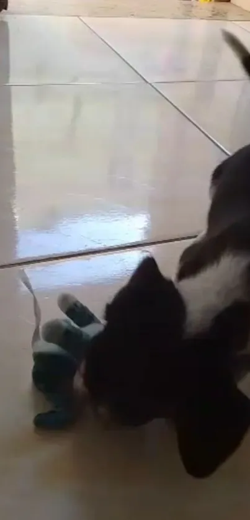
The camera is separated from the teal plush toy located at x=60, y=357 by 113.5 cm.
